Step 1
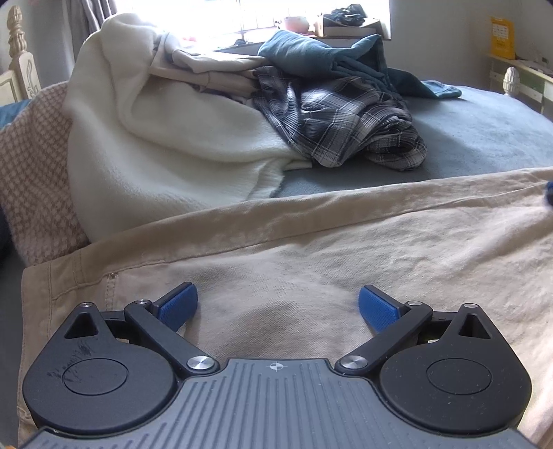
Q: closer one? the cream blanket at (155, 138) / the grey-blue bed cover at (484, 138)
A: the cream blanket
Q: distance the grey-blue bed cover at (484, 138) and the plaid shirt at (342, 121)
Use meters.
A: 0.282 m
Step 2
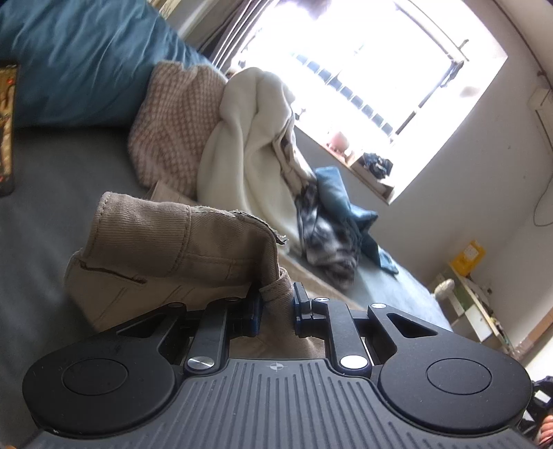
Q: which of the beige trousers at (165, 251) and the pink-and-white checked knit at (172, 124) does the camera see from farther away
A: the pink-and-white checked knit
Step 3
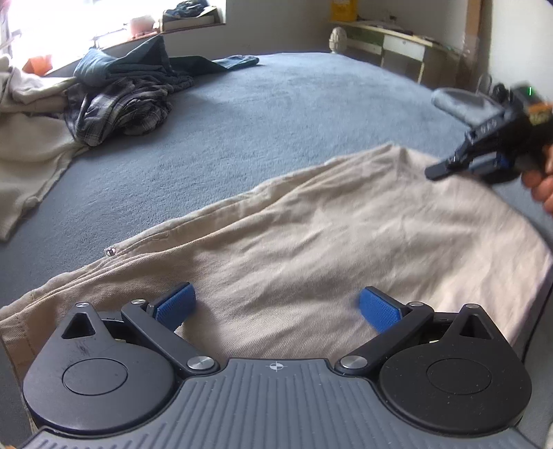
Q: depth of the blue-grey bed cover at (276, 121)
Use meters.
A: 0.360 m
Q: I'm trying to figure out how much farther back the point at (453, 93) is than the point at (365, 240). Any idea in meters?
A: 0.299 m
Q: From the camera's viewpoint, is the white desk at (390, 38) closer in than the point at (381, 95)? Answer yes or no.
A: no
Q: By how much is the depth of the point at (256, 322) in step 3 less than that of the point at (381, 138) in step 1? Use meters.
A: 0.103 m
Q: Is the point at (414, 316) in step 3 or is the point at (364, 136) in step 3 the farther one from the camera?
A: the point at (364, 136) in step 3
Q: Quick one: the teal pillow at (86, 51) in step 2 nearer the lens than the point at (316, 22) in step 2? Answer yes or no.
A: yes
